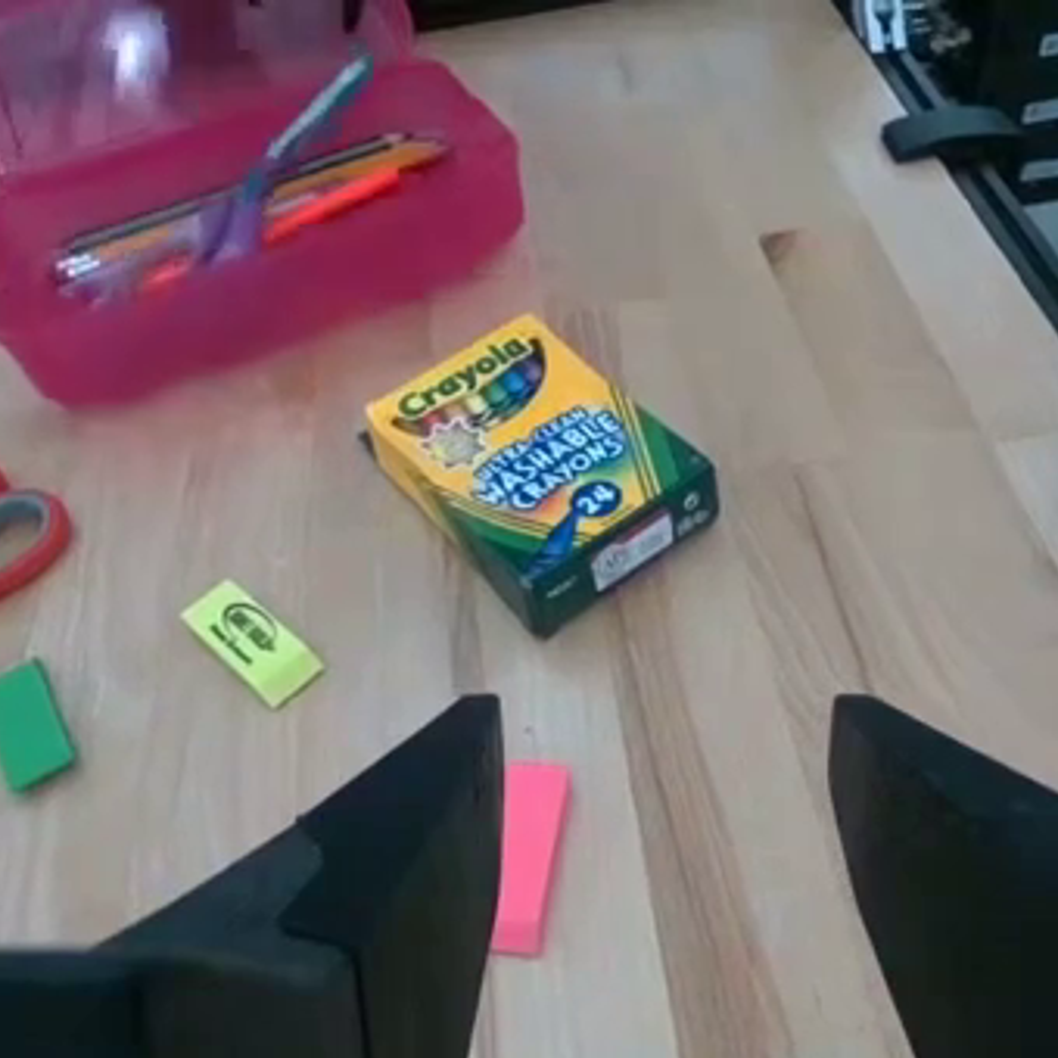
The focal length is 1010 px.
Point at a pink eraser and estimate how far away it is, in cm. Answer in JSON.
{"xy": [533, 779], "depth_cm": 27.3}
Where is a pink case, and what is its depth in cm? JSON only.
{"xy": [107, 138], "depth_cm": 46.0}
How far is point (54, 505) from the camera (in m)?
0.355
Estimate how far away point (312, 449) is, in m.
0.371
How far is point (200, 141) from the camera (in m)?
0.461
